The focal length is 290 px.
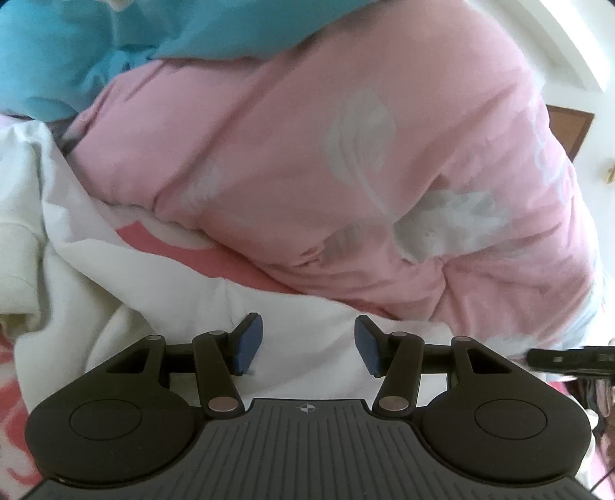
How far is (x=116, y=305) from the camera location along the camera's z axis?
0.357 ft

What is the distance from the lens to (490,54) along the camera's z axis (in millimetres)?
117

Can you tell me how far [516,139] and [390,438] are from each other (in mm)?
183

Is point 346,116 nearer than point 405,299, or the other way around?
point 346,116

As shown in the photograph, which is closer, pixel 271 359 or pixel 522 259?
pixel 271 359

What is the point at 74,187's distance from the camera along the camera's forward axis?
0.443 ft

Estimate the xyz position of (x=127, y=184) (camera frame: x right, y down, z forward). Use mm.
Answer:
(-126, -49, 167)

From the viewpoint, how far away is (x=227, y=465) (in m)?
0.044

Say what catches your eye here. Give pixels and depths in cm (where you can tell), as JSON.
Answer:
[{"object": "pink-and-white patterned bedsheet", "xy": [12, 389]}, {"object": "black bar", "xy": [569, 358]}, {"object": "bright turquoise blanket", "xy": [77, 50]}, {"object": "big puffy pink duvet", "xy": [308, 173], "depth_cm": 15.9}, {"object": "white garment", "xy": [162, 308]}, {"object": "brown wooden panel", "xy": [569, 127]}]

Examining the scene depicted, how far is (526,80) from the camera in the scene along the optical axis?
0.124 m

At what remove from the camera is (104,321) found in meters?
0.102

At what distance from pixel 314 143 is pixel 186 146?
77mm

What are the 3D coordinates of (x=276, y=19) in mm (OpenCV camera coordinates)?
(-17, -115, 105)

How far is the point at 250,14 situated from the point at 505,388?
18.0cm

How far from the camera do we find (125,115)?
142mm

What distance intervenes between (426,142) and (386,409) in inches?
5.39

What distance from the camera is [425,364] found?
93 mm

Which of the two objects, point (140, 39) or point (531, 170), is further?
point (531, 170)
